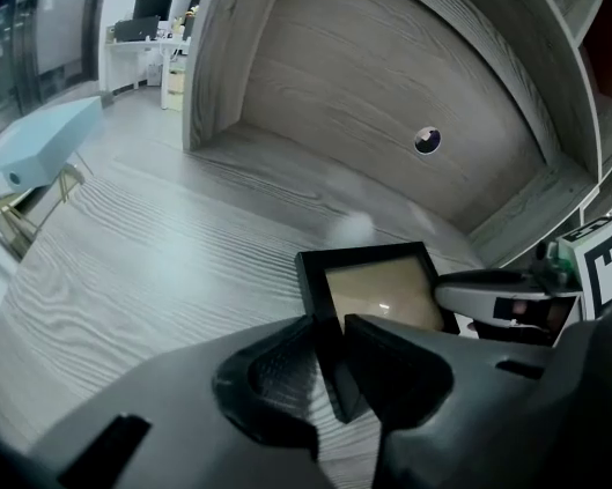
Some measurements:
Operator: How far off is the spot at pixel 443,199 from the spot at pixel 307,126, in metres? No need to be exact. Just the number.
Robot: 0.33
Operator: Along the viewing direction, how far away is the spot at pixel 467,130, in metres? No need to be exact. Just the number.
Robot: 0.19
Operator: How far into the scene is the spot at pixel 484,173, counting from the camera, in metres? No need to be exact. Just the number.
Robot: 0.24
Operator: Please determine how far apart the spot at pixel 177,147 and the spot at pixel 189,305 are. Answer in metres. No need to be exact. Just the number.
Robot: 0.19
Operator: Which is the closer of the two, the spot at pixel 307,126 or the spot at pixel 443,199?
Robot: spot at pixel 307,126
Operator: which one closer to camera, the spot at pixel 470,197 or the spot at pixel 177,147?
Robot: spot at pixel 177,147
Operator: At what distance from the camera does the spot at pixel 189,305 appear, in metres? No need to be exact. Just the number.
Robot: 0.10
